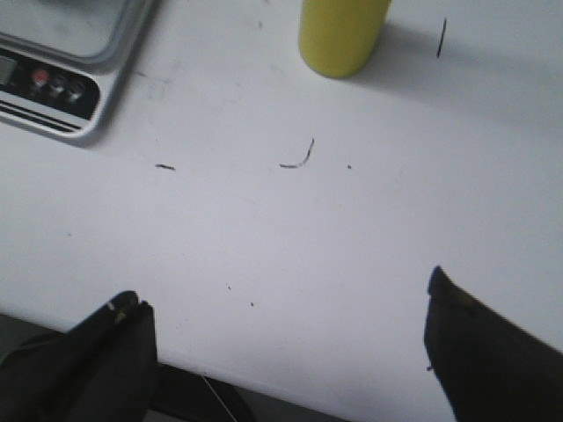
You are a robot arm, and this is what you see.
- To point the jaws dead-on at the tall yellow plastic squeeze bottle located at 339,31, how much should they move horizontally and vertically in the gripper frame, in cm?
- Move 3.8 cm to the right and 7.5 cm up.
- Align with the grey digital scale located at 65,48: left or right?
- My answer: left.
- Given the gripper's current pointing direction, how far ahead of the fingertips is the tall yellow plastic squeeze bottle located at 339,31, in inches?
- Around 9.1 in forward.
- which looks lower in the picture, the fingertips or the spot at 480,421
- In the picture, the spot at 480,421 appears lower than the fingertips.
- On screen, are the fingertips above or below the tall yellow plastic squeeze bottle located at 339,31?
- In the photo, the fingertips are below the tall yellow plastic squeeze bottle located at 339,31.
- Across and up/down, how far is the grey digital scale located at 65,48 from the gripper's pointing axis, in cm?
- To center the grey digital scale located at 65,48 on the tool axis, the gripper moves 16.4 cm to the left and 6.3 cm up.
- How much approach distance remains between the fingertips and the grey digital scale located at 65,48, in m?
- Roughly 0.245 m.
